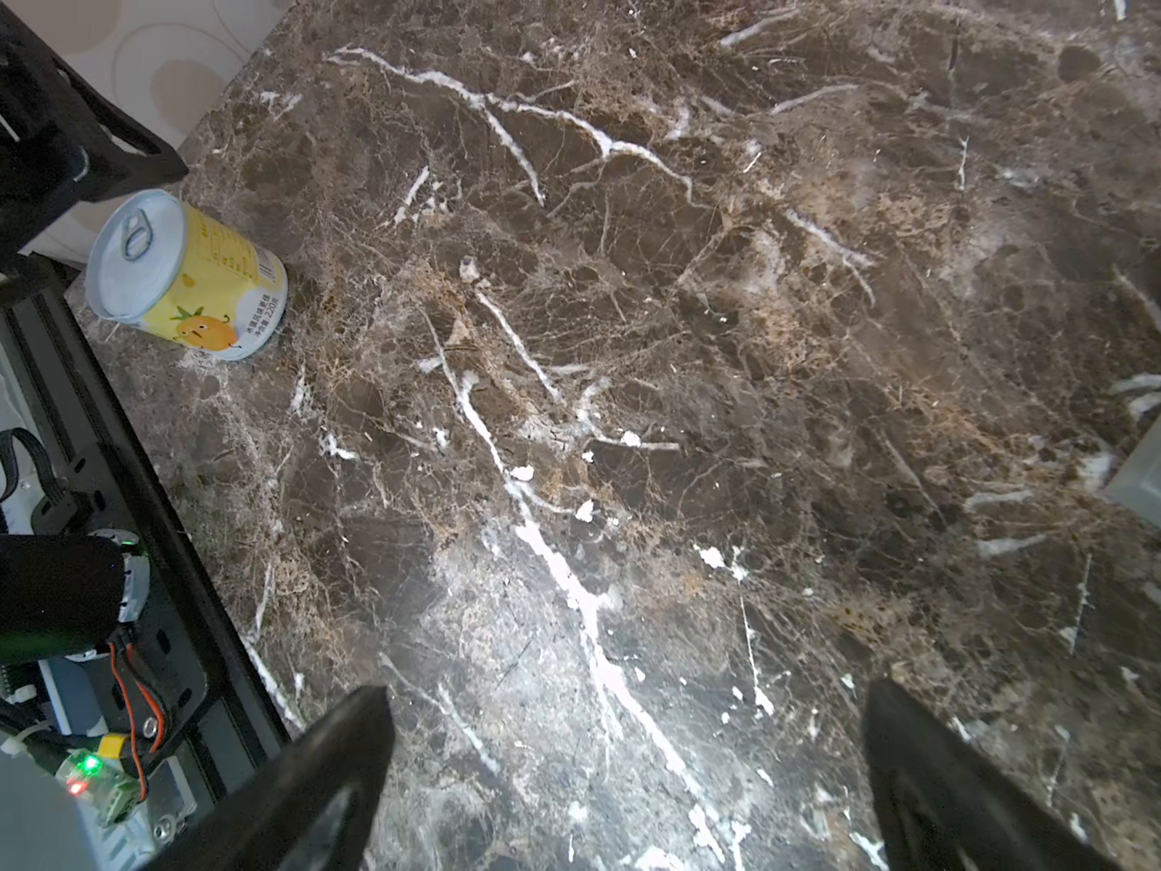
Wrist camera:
Planning a pinch grasp: is the yellow can @ <178, 276> narrower than the 95 millimeters finger gap?
(a) No
(b) Yes
b
Looking at this photo, what's the depth of the yellow can @ <178, 276>?
(a) 145 millimeters
(b) 264 millimeters
b
